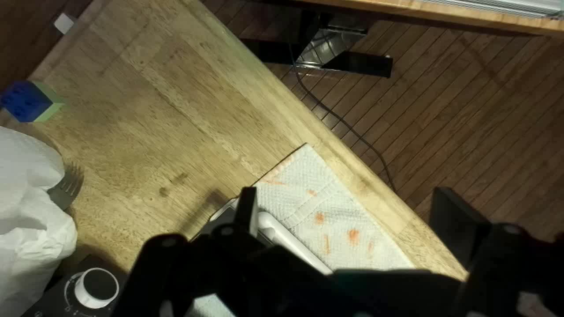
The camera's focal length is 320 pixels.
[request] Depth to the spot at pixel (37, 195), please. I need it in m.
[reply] 0.343 m
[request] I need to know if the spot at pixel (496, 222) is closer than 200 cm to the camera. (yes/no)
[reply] yes
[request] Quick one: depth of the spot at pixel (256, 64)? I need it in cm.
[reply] 38.6 cm
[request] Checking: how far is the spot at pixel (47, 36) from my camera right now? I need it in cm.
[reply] 117.2 cm
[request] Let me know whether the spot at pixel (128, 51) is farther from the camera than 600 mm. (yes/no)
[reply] no
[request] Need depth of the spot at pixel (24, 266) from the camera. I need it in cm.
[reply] 35.2 cm
